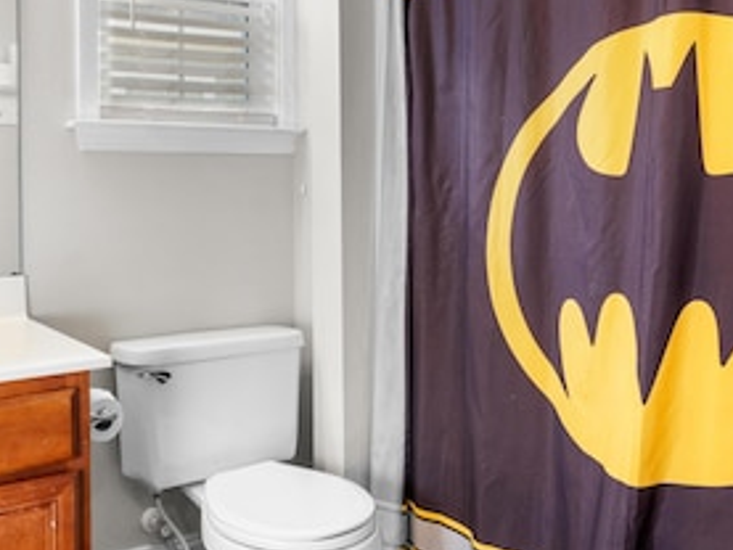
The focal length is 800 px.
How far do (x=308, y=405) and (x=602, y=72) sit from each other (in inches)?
49.7

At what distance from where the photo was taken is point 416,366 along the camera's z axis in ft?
7.34

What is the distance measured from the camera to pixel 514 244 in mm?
1975

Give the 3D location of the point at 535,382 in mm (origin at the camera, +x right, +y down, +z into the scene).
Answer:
(376, 238, 1960)

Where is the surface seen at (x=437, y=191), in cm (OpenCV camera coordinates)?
(18, -22, 214)

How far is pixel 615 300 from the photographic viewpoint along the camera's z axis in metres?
1.77

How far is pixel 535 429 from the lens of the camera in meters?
1.98

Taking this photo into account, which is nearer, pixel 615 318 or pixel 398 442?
pixel 615 318

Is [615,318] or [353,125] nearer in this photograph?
[615,318]

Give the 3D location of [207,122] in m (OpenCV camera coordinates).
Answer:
(-0.45, -0.43, 2.18)

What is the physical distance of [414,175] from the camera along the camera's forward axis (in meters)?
2.18

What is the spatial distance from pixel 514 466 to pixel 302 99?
1137 millimetres

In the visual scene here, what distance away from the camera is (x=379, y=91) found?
2.22 metres

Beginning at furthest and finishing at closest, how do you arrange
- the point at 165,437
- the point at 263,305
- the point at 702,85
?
1. the point at 263,305
2. the point at 165,437
3. the point at 702,85

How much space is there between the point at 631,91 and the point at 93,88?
1.28m

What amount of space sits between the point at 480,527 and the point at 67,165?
1.38 meters

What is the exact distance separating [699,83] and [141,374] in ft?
4.60

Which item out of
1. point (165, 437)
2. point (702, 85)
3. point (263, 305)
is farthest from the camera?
point (263, 305)

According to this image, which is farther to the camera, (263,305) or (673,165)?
(263,305)

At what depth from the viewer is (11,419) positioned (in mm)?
1457

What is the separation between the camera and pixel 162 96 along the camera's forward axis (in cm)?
212

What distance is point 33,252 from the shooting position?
6.37ft

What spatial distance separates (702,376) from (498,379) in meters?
0.49
